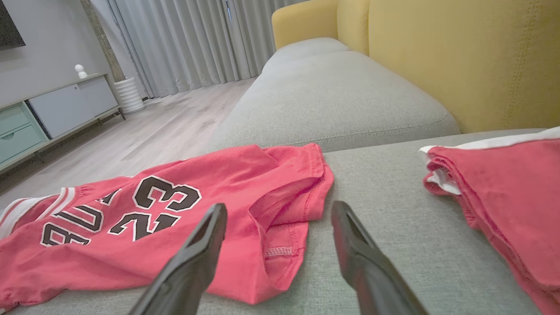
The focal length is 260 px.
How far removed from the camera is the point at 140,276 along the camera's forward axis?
0.20m

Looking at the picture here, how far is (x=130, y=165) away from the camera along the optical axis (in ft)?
5.21

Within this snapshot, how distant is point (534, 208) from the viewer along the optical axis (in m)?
0.16

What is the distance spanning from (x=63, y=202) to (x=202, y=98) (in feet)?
9.29

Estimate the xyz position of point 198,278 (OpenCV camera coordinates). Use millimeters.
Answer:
(-24, 35, 72)

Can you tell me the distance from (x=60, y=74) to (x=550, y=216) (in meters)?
3.35

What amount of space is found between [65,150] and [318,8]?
2545 mm

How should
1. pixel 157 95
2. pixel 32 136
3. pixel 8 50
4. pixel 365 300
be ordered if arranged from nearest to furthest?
pixel 365 300 < pixel 32 136 < pixel 8 50 < pixel 157 95

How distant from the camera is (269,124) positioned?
1.973 ft

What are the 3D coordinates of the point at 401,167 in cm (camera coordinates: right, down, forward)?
(13.9, 1.2, 30.2)

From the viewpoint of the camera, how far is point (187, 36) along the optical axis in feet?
11.32

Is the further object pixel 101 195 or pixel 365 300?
pixel 101 195

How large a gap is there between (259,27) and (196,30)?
79.6 centimetres

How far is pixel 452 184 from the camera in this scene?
0.689 ft

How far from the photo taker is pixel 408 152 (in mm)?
343

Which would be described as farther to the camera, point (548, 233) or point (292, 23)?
point (292, 23)

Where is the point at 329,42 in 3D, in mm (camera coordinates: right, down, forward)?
(364, -843, 2031)

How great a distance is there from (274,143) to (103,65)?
3.35 meters

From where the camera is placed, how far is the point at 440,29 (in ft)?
2.06

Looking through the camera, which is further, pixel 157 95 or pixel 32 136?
pixel 157 95

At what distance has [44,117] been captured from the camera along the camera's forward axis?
6.362 ft

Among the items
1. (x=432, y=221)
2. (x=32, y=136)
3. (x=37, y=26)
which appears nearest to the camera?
(x=432, y=221)

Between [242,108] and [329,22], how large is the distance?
6.811ft
